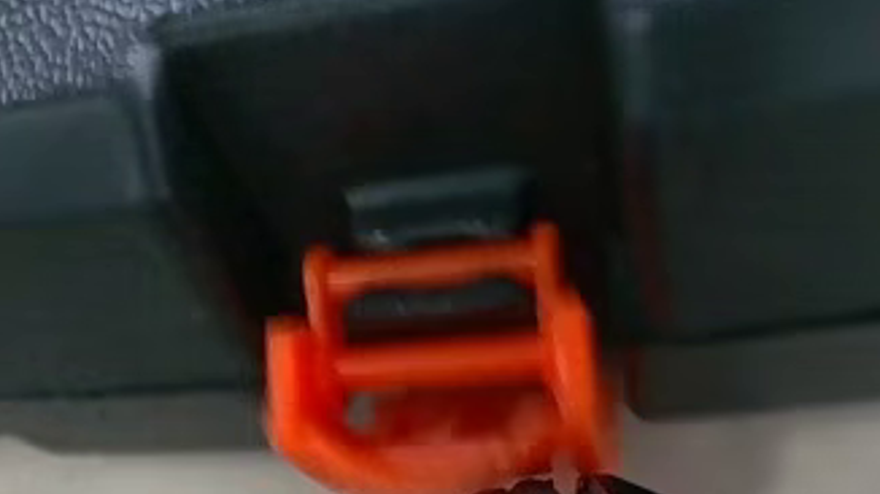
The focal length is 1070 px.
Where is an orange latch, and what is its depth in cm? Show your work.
Location: (427, 363)
Edge pixels: (268, 387), (598, 351)
Size in the image = √((598 - 268)² + (387 - 351)²) = 332 px
Physical size ≈ 2.7 cm
Distance = focal length · physical size / size in the image = 1070 · 2.7 / 332 = 8.7 cm
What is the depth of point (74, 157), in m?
0.078
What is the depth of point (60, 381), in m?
0.106
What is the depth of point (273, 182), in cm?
8.8
